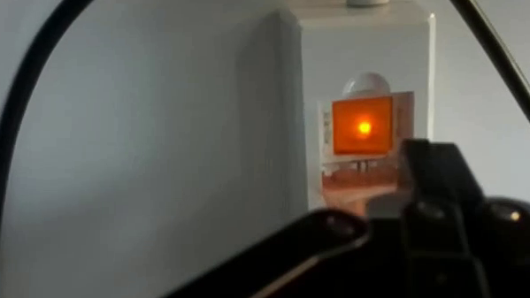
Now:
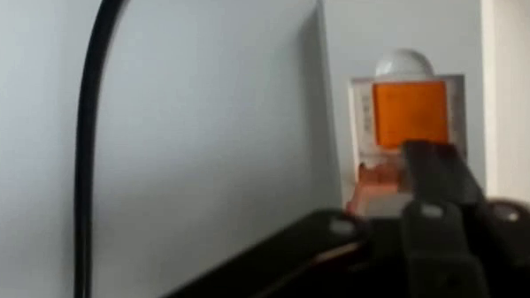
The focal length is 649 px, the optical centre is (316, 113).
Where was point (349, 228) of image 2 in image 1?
on the gripper
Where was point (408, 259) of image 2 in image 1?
on the gripper
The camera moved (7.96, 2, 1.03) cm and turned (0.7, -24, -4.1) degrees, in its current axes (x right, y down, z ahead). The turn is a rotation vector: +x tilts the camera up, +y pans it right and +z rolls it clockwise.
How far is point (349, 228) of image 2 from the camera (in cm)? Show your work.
Match in image 1: it moves with the camera, so can't triangulate
Depth by eye ≈ 12.0 cm
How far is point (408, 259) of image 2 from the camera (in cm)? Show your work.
Match in image 1: it moves with the camera, so can't triangulate
Depth by eye ≈ 10.4 cm
